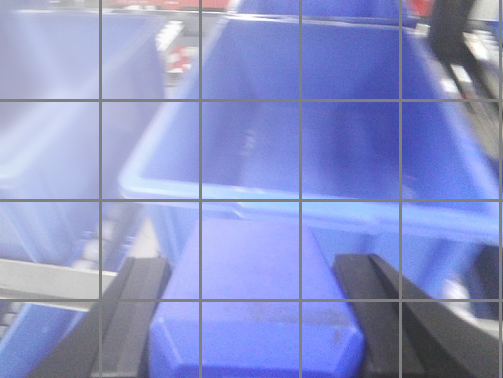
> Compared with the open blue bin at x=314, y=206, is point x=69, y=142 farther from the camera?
Yes.
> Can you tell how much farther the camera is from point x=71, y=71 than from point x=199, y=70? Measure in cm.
Roughly 27.9 cm.
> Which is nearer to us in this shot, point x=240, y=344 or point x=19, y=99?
Point x=240, y=344.
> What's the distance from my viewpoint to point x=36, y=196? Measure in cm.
Point x=36, y=196 sits about 44.2 cm away.
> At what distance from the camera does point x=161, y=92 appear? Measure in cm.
81.1 cm or so.
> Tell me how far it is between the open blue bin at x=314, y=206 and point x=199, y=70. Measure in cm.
It's about 32.2 cm.
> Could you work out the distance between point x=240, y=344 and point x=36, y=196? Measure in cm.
Somewhere around 44.3 cm.
